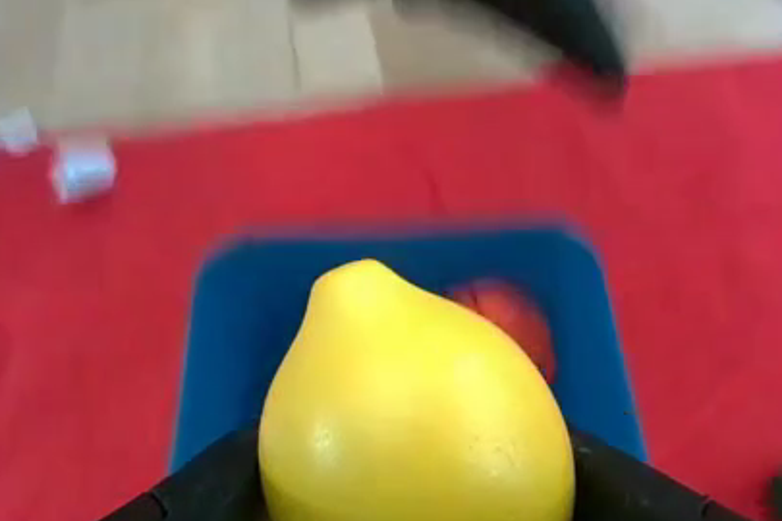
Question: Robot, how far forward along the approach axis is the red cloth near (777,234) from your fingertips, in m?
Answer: About 0.174 metres along the axis.

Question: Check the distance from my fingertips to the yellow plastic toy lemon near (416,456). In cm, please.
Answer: The gap is 3.3 centimetres.

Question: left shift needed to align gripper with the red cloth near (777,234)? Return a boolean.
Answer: false

